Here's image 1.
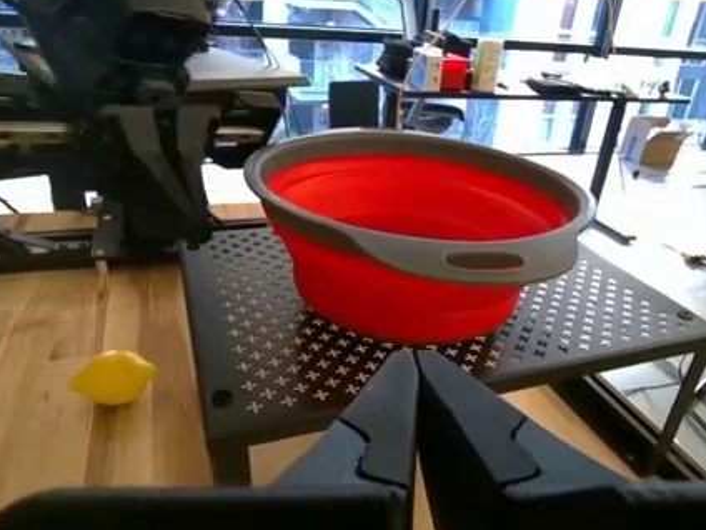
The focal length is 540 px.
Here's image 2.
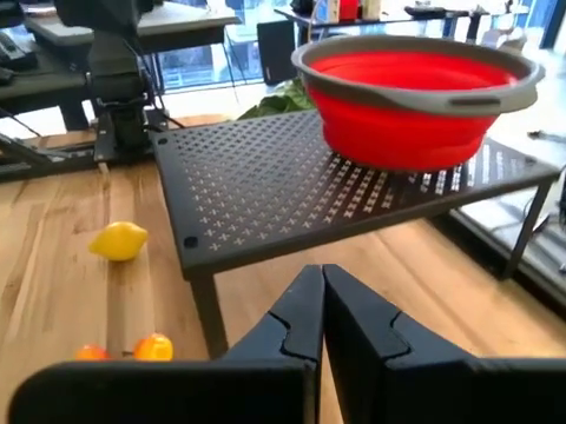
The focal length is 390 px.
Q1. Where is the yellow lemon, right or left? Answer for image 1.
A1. Left

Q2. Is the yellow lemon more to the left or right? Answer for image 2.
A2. Left

